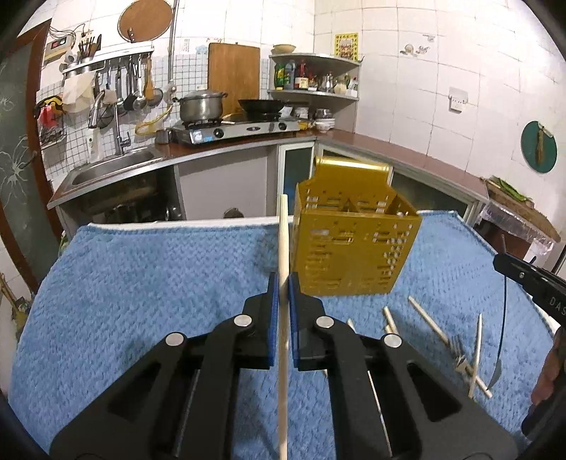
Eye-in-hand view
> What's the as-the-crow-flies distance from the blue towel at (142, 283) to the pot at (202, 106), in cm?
99.7 cm
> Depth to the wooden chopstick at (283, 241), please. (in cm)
13.6 cm
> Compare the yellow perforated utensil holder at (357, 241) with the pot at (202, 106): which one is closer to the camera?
the yellow perforated utensil holder
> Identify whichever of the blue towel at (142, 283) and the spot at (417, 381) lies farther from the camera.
the blue towel at (142, 283)
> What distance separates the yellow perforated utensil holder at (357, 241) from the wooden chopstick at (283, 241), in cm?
13.1 cm
